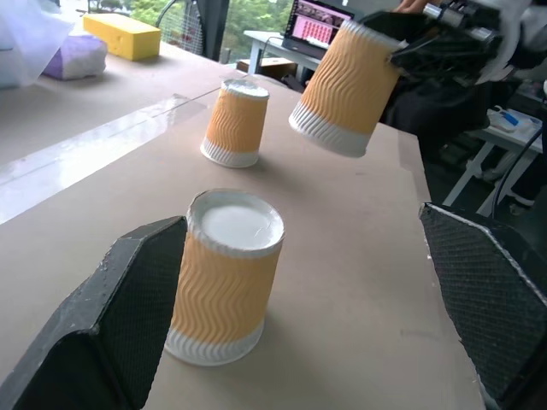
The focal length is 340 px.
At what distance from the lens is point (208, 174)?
362 millimetres

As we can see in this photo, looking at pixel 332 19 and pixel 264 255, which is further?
pixel 332 19

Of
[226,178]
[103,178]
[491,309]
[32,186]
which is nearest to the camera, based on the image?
[491,309]

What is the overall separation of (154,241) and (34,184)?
0.262 meters

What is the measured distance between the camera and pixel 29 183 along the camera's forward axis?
0.898 ft

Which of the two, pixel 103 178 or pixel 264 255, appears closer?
pixel 264 255

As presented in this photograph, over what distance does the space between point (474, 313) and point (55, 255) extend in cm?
24.2

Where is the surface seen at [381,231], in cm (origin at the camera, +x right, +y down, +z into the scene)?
(11.4, 2.6, 36.1)

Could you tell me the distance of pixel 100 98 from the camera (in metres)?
0.441

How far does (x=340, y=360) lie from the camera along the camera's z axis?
0.219 m

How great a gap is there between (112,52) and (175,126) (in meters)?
0.287

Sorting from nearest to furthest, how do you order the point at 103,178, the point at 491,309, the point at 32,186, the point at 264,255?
the point at 491,309 → the point at 264,255 → the point at 32,186 → the point at 103,178

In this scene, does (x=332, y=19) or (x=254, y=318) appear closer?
(x=254, y=318)

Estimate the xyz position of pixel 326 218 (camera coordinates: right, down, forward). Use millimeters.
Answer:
(54, 11, 353)

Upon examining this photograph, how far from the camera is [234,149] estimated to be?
37.6 cm

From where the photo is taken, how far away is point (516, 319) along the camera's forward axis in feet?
0.206

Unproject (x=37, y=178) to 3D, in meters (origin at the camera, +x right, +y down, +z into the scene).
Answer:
(-0.202, -0.025, 0.282)

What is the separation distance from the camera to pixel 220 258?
16.1 cm

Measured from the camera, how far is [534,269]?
0.062 metres

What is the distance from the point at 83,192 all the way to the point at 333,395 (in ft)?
0.813

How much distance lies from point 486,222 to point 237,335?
149mm

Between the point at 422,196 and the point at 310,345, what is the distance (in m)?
0.323

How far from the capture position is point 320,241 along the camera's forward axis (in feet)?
1.044
